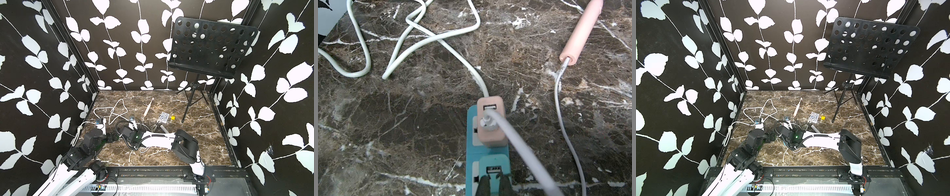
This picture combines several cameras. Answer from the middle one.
Seen from the camera, the surface at [443, 145] lies at a depth of 22.1 cm.
The distance of the surface at [440, 194] from the surface at [569, 30] is about 30.4 cm.
Comparing the surface at [321, 66] and the surface at [569, 30], the smaller distance from the camera belongs to the surface at [569, 30].
The surface at [561, 55] has a depth from the camera of 21.8 cm.
From the lens, the surface at [421, 159] is about 22.2 cm away.
The surface at [607, 125] is at a depth of 18.2 cm.
